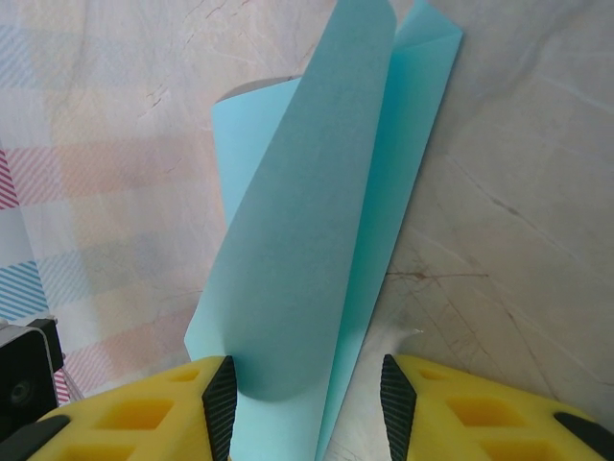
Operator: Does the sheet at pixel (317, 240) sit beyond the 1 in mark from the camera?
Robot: yes
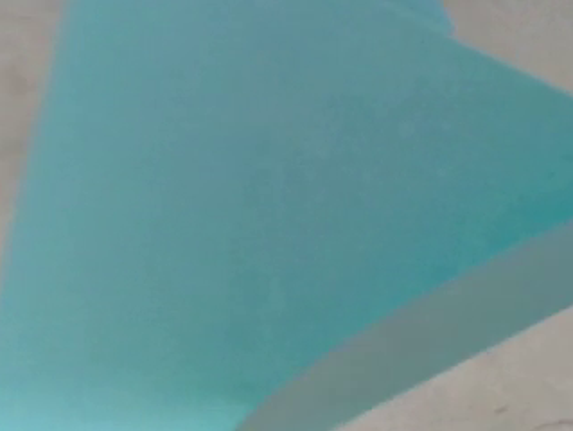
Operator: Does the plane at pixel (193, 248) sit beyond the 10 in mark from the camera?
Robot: no
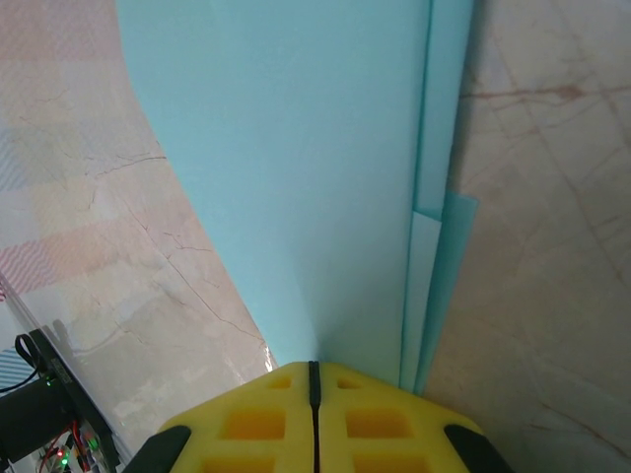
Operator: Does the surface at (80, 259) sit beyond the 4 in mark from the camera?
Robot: yes
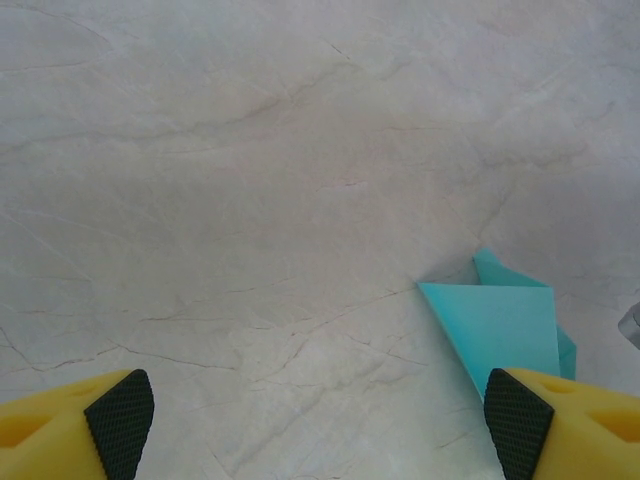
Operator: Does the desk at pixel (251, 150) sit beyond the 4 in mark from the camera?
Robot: yes
